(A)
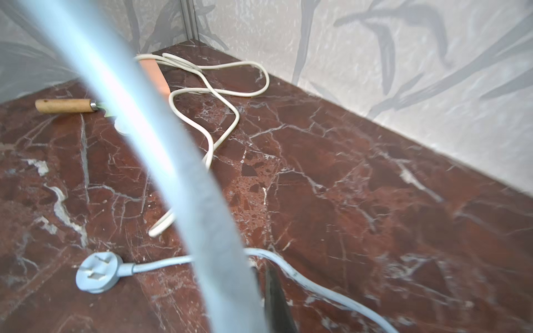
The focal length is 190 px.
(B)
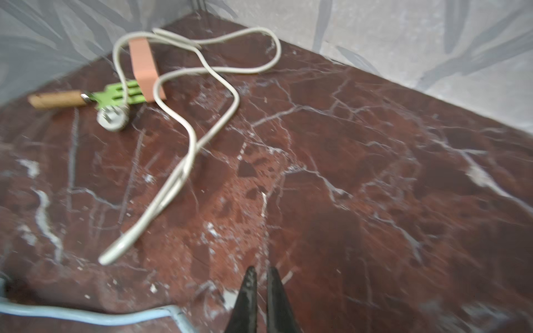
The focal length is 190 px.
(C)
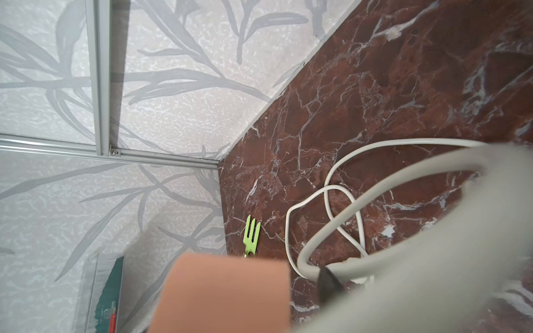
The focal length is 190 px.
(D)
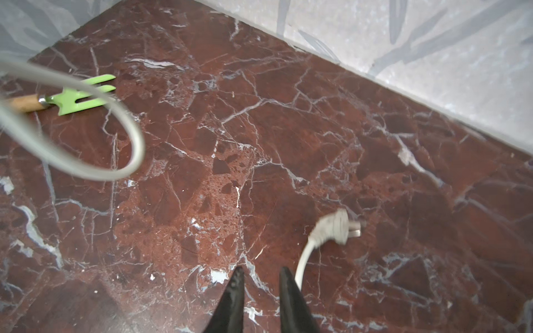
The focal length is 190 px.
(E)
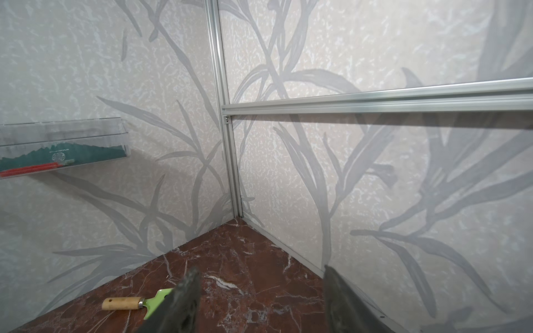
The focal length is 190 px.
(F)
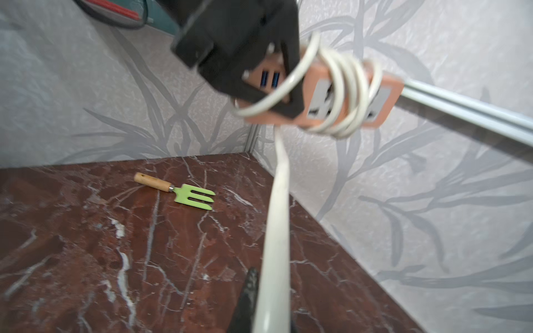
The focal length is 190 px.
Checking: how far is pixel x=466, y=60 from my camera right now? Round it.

35 cm.

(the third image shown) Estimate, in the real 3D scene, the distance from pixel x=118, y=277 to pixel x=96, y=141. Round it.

35 cm.

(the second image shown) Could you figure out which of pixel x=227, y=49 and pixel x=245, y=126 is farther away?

Pixel x=227, y=49.

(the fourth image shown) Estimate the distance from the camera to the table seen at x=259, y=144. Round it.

28 cm.

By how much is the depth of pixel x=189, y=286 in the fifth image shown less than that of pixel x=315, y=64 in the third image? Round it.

34 cm.

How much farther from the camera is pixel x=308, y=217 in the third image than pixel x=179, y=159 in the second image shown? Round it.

15 cm.

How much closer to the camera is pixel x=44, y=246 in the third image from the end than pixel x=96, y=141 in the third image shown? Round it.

30 cm.

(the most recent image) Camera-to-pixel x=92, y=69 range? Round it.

41 cm.

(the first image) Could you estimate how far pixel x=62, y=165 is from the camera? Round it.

29 cm.

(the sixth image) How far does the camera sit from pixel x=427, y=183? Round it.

41 cm.

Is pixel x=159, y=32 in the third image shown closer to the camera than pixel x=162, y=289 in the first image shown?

No.

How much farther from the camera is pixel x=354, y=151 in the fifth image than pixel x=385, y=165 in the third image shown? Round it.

7 cm.

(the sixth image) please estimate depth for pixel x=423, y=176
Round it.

41 cm.

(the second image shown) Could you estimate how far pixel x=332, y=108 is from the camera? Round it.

28 cm.

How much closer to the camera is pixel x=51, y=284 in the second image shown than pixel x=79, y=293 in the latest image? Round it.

8 cm.

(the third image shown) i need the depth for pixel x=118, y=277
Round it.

45 cm.

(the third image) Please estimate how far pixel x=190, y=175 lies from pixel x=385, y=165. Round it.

68 cm.

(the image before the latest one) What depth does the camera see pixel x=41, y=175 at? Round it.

43 cm.

